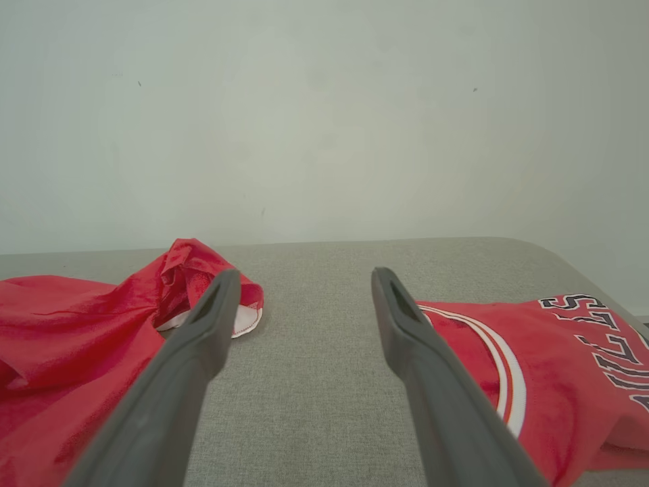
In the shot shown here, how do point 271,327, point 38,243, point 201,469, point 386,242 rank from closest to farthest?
point 201,469
point 271,327
point 386,242
point 38,243

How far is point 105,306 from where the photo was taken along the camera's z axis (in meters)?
0.27

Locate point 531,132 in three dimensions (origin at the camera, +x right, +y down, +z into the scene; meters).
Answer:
(0.347, -0.187, 0.559)

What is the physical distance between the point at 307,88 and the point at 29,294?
455mm

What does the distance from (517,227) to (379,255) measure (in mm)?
351

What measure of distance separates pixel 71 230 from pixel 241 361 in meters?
0.59

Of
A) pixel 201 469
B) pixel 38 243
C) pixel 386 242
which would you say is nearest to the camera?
pixel 201 469

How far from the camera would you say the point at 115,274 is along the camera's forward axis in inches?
16.10

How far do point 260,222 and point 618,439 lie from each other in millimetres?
560

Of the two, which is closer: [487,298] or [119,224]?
[487,298]

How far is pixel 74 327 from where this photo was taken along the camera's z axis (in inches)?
10.20

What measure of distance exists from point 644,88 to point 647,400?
56.9 cm

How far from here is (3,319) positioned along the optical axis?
253 mm

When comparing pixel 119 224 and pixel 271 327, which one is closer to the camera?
pixel 271 327

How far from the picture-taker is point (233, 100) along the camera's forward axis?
1.784 feet

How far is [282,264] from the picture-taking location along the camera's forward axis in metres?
0.42

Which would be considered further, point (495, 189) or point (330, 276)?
point (495, 189)

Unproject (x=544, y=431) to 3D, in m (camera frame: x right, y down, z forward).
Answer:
(0.128, 0.109, 0.192)

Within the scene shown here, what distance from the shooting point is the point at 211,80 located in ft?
1.74

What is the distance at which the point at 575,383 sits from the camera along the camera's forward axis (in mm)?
204

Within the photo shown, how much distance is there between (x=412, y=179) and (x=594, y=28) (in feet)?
1.13

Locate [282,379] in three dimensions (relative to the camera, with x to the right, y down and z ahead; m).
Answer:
(-0.033, 0.107, 0.259)

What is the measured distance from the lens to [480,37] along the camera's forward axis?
49.8cm
